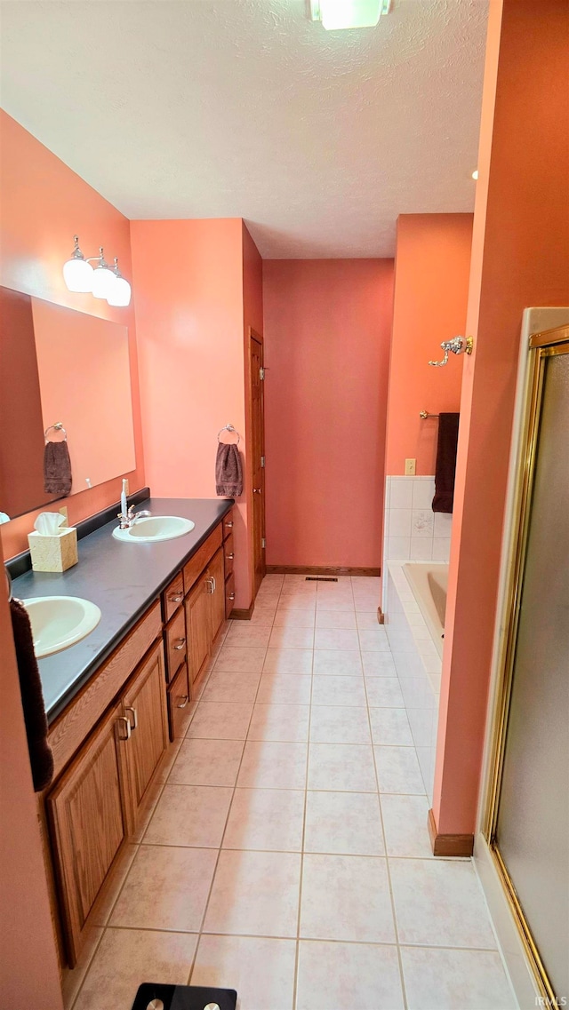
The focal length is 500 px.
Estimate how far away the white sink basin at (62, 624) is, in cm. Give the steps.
Edges: (27, 613), (101, 613)
Physical span ≈ 23.9 cm
Apparent span = 101 − 27 = 74 px
Distance = focal length × physical span ÷ apparent span = 500 × 23.9 ÷ 74 = 161.5 cm
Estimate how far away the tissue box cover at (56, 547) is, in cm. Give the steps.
Edges: (29, 550), (78, 551)
Physical span ≈ 18.9 cm
Apparent span = √((78 − 29)² + (551 − 550)²) = 49 px
Distance = focal length × physical span ÷ apparent span = 500 × 18.9 ÷ 49 = 192.9 cm
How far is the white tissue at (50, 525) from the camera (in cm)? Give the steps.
Edges: (34, 523), (65, 523)
Physical span ≈ 12.6 cm
Apparent span = 65 − 34 = 31 px
Distance = focal length × physical span ÷ apparent span = 500 × 12.6 ÷ 31 = 203.2 cm
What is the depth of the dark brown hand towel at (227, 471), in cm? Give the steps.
Edges: (229, 443), (229, 499)
Physical span ≈ 34.8 cm
Apparent span = 499 − 443 = 56 px
Distance = focal length × physical span ÷ apparent span = 500 × 34.8 ÷ 56 = 310.7 cm
